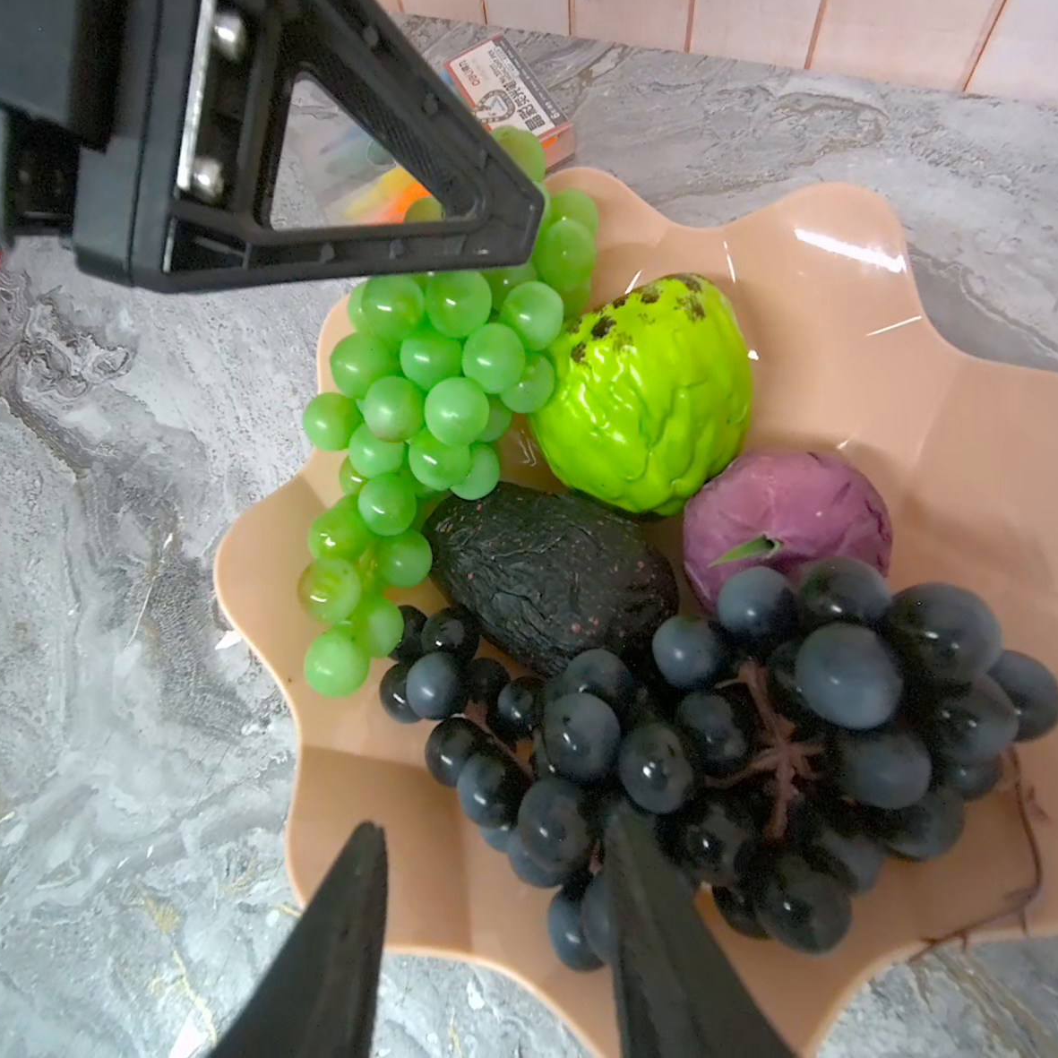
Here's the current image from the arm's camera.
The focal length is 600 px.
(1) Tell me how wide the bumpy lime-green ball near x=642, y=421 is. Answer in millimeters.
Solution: About 66mm
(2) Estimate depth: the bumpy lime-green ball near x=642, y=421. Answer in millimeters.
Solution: About 174mm
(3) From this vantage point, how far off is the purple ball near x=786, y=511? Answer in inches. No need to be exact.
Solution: About 6in
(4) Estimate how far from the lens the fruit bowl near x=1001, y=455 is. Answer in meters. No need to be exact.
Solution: About 0.16m
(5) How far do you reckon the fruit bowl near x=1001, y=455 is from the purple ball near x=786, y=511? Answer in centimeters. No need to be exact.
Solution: About 6cm
